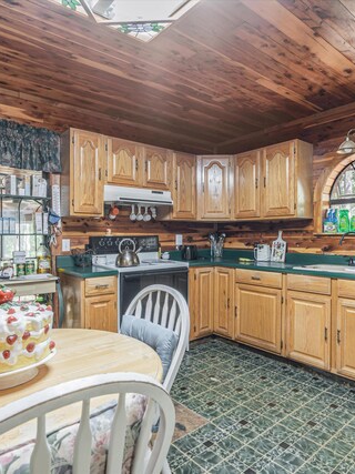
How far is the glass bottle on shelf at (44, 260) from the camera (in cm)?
312.5
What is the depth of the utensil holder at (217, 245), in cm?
432.0
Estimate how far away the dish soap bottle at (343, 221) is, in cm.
325.6
